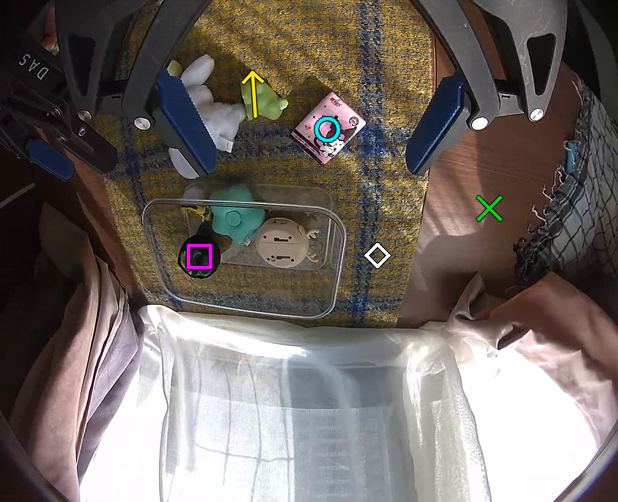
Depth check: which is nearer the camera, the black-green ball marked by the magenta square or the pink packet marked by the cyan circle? the pink packet
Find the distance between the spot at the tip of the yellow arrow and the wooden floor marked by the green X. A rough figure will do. roughly 39 cm
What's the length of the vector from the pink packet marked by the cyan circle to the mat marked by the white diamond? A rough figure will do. roughly 20 cm
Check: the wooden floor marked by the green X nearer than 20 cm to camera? no
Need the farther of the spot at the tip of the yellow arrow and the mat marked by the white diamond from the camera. the mat marked by the white diamond
